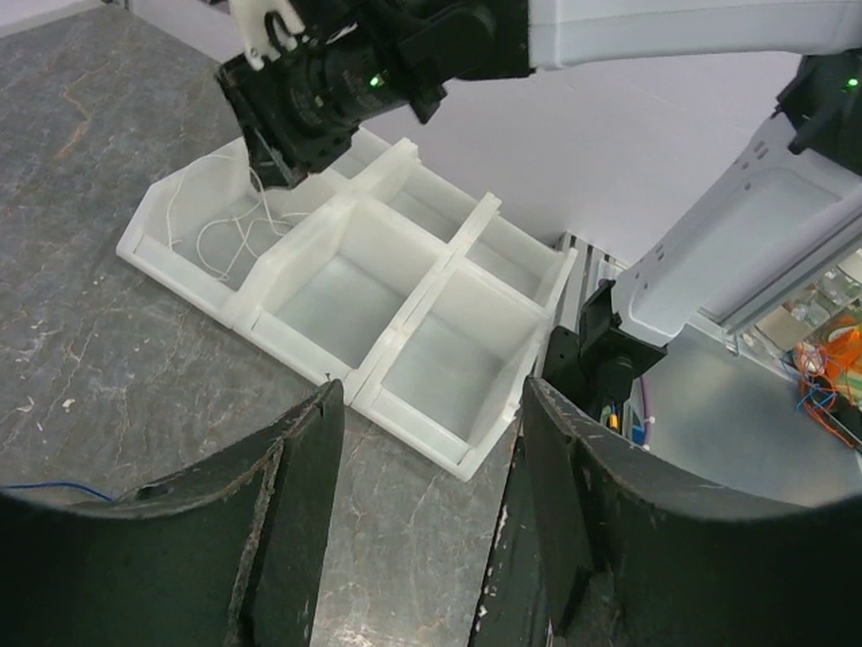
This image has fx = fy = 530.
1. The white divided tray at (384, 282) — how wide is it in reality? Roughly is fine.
around 0.36 m
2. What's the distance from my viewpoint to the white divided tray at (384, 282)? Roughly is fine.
around 0.58 m
